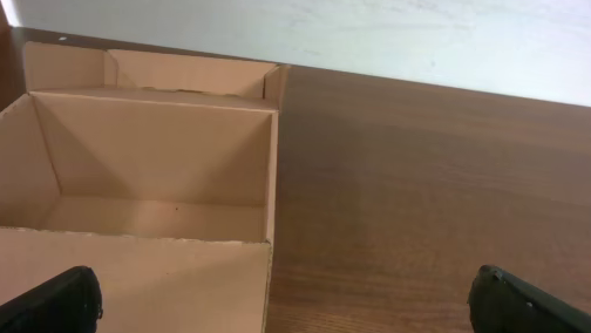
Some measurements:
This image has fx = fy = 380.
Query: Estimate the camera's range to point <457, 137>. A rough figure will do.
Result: 480 mm.
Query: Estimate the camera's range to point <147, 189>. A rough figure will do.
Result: 332 mm.
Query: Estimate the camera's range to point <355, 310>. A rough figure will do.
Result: 276 mm.
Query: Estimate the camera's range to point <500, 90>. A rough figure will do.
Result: 599 mm.
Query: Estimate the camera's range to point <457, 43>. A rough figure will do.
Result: 563 mm.
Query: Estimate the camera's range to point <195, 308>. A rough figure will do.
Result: 214 mm.
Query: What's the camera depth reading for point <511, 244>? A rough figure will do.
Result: 343 mm.
